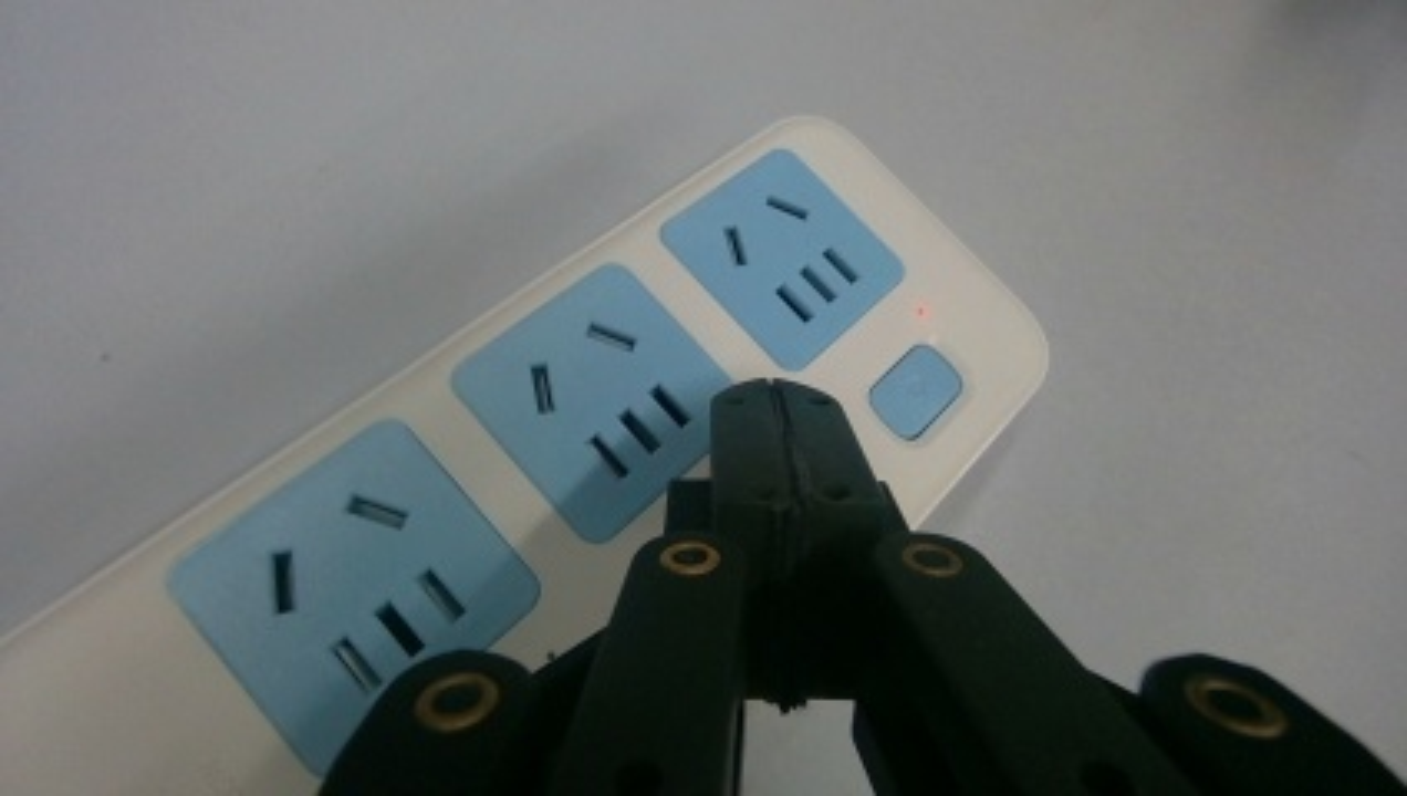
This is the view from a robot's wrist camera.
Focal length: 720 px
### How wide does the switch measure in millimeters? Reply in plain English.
A gripper closing on the switch needs an opening of about 12 millimeters.

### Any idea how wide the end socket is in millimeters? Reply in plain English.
Measured across, the end socket comes to 34 millimeters.

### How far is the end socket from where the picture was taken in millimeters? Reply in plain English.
The end socket has a depth from the camera of 127 millimeters.

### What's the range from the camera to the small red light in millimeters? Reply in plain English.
The depth at the small red light is 129 millimeters.

